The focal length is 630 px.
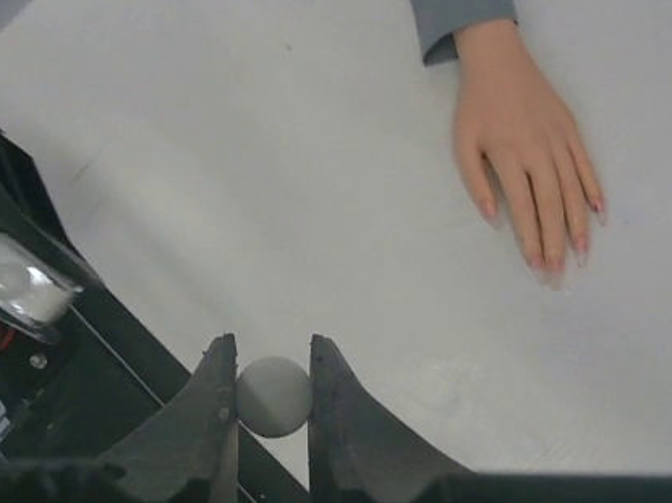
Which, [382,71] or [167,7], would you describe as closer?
[382,71]

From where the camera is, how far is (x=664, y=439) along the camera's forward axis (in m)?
0.43

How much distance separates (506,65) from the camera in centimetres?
48.6

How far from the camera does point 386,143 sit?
1.746 feet

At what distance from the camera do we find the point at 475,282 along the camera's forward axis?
0.48 meters

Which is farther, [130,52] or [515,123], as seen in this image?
[130,52]

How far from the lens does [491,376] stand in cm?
46.2

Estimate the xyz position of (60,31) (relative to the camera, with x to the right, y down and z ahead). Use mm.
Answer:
(-289, -232, 647)

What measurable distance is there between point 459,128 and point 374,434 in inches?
17.10

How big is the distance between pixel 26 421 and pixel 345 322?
0.29 m

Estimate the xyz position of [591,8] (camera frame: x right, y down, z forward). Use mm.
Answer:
(205, -195, 532)

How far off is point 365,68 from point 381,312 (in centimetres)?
21.6

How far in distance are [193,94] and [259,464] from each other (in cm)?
33.8

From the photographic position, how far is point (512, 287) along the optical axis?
478 millimetres

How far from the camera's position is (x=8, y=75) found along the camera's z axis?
0.65 meters

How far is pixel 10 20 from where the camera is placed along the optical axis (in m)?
0.70

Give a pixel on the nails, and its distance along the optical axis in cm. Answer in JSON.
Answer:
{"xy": [580, 254], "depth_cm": 47.2}

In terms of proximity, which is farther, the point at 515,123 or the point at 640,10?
the point at 640,10
